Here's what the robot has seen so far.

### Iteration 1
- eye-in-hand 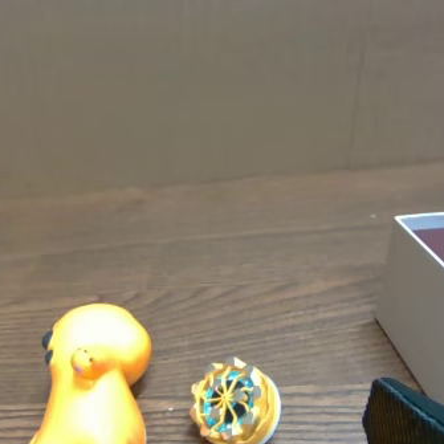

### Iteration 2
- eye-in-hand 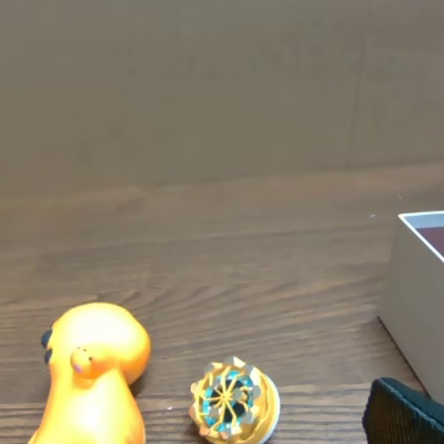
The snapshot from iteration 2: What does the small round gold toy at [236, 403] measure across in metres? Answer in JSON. {"result_m": 0.052}
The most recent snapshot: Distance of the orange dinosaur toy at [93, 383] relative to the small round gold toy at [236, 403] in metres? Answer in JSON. {"result_m": 0.084}
